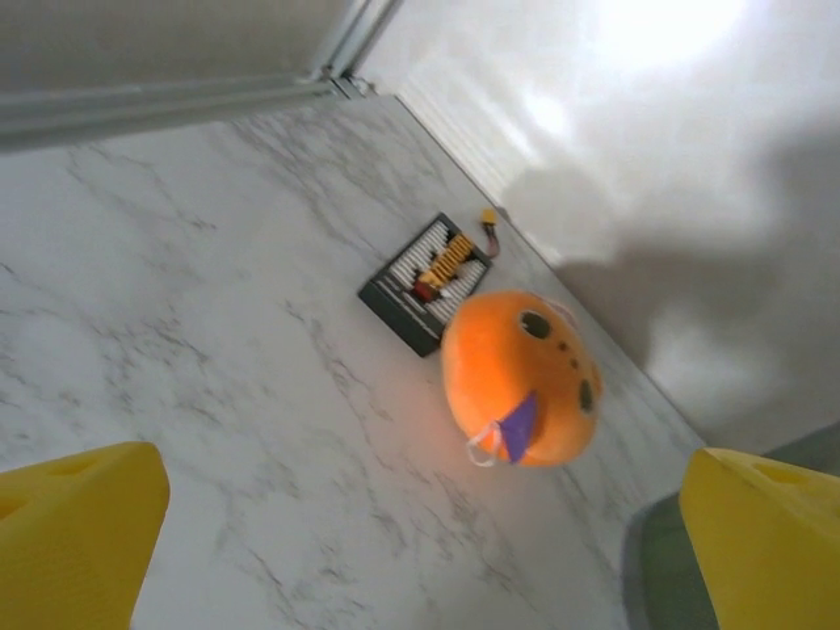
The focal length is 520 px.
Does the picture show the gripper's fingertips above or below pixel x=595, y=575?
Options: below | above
above

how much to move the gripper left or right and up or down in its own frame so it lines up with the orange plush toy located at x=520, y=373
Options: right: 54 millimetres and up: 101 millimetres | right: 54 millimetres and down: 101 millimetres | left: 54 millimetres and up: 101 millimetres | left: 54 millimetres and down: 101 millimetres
right: 54 millimetres and down: 101 millimetres

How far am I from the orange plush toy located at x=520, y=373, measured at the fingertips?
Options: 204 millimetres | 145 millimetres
204 millimetres

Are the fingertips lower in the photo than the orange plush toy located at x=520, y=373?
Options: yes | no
yes

